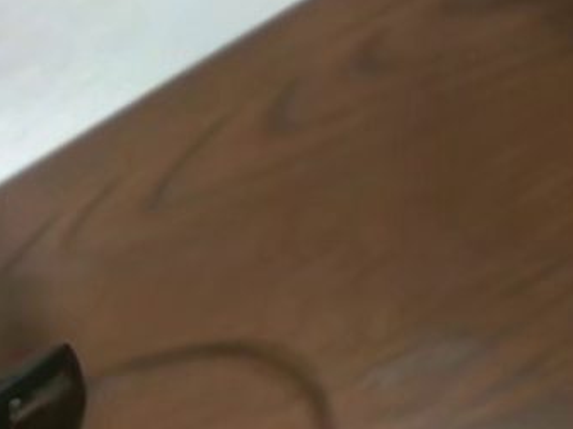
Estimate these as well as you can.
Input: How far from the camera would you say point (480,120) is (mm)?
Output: The depth of point (480,120) is 378 mm.
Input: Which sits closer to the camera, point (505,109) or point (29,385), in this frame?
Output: Of point (505,109) and point (29,385), nearest the camera position is point (29,385).
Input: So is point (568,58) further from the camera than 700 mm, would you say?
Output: Nope
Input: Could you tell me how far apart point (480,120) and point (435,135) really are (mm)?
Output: A string stretched from point (480,120) to point (435,135) would measure 33 mm.
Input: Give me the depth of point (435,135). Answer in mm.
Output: Point (435,135) has a depth from the camera of 393 mm.
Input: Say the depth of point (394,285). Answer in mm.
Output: Seen from the camera, point (394,285) lies at a depth of 390 mm.
